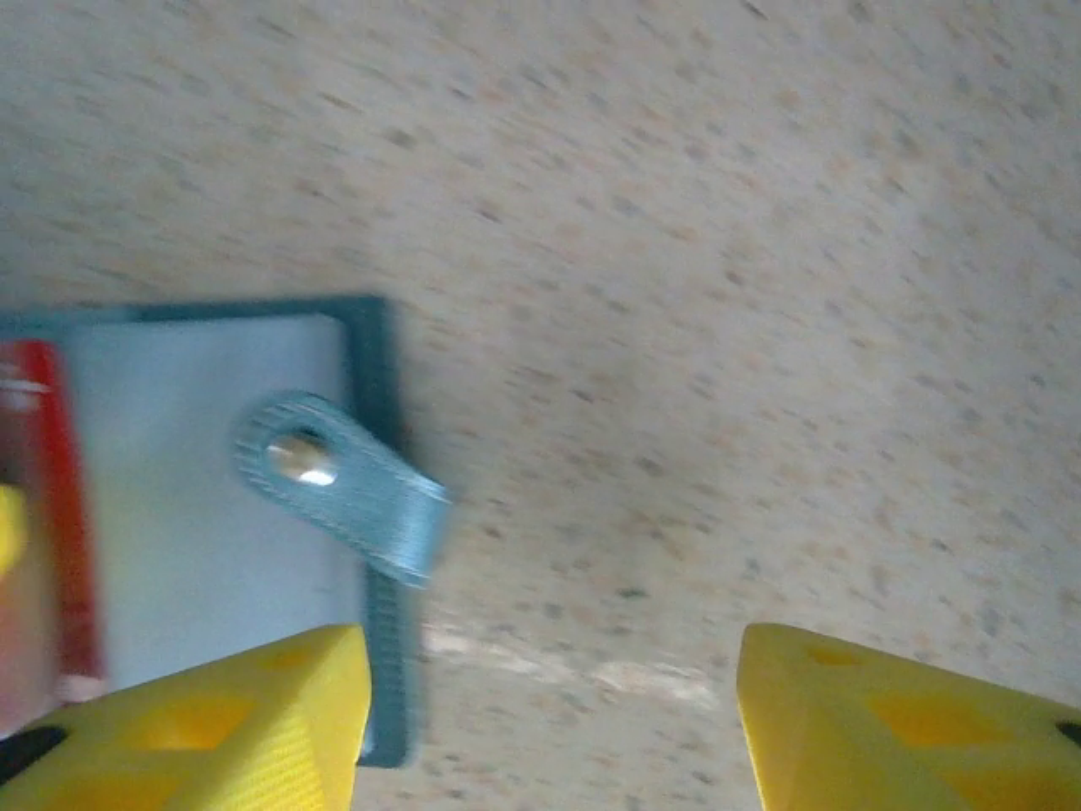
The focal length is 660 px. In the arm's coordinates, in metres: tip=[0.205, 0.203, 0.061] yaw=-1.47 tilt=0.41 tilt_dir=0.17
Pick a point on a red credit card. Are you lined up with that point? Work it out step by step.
Red credit card: at (31, 375)
Going straight down, the gripper lands at: (558, 555)
Offset right in the image ≈ -0.113 m
Offset up in the image ≈ 0.041 m
Image right, in the arm's axes = (cos(yaw), sin(yaw)) = (cos(-1.47), sin(-1.47)) = (0.101, -0.995)
Image up, in the arm's axes = (-sin(yaw), cos(yaw)) = (0.995, 0.101)
Move = offset right · image right + offset up · image up = -0.113 · (0.101, -0.995) + 0.041 · (0.995, 0.101) = (0.029, 0.117) m
New position = tip + move = (0.205, 0.203) + (0.029, 0.117) = (0.234, 0.320) m
Length of the move = √(0.029² + 0.117²) = 0.121 m
Lined up (within 0.02 m)? 0.121 ≥ 0.02, so no
